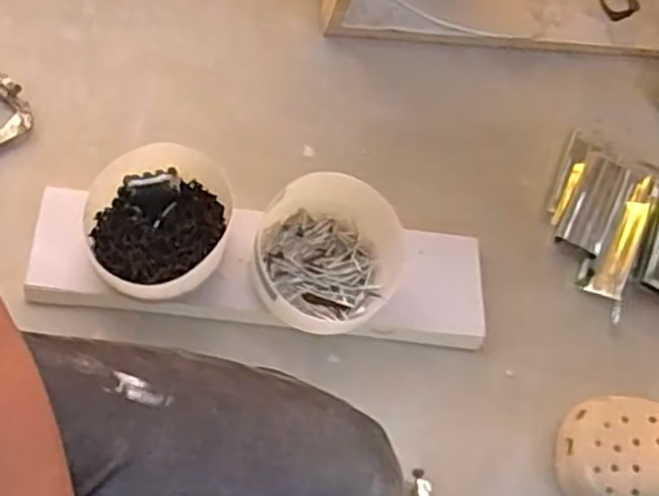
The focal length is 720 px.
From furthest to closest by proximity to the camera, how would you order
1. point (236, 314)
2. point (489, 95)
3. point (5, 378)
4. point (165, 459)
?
point (489, 95) > point (236, 314) > point (165, 459) > point (5, 378)

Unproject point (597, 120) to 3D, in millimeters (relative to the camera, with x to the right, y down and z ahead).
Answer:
(333, -165, 956)

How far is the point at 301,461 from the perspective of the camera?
411 millimetres

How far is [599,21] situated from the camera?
100.8 centimetres

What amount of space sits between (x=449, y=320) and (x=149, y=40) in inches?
19.23

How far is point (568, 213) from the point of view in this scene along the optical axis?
90.4 centimetres

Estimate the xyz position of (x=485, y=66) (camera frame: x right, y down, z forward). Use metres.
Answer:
(0.202, -0.240, 0.965)

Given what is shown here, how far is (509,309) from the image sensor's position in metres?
0.85

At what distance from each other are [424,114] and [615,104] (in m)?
0.26

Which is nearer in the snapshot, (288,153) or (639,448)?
(639,448)

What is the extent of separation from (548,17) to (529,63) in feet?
0.25

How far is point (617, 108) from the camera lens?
3.191 feet

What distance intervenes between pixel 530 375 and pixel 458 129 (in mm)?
298

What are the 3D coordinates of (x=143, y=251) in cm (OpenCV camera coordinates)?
(-18.8, 0.4, 71.1)

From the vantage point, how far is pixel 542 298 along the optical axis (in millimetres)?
870

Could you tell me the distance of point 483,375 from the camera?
81.8 cm

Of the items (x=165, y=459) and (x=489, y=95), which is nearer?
(x=165, y=459)

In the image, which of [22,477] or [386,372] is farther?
[386,372]

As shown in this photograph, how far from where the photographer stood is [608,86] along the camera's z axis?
986 mm

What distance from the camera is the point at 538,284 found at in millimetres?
877

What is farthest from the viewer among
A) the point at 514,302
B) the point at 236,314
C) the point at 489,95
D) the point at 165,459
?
the point at 489,95

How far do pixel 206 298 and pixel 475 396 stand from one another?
300 millimetres

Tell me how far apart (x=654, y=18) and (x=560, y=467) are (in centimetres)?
60.6
